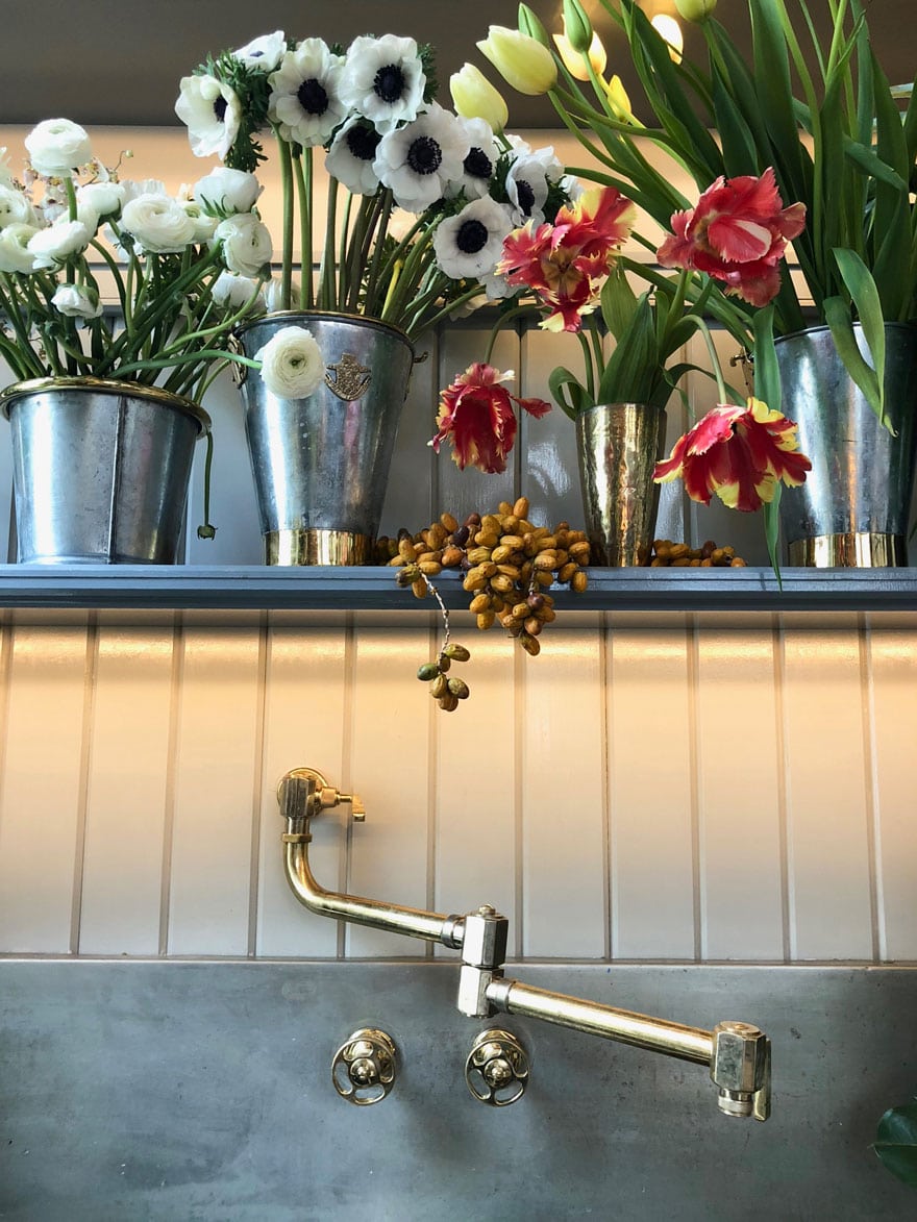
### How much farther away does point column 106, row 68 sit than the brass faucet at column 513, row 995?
27 cm

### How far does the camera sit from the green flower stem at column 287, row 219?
155 cm

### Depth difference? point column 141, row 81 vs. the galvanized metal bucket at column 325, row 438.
24 cm

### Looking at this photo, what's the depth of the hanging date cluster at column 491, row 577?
145 cm

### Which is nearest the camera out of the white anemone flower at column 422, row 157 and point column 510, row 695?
the white anemone flower at column 422, row 157

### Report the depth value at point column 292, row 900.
168 cm

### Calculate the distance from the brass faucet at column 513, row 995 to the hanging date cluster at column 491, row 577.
38 cm

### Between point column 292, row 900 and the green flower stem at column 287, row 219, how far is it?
69 cm

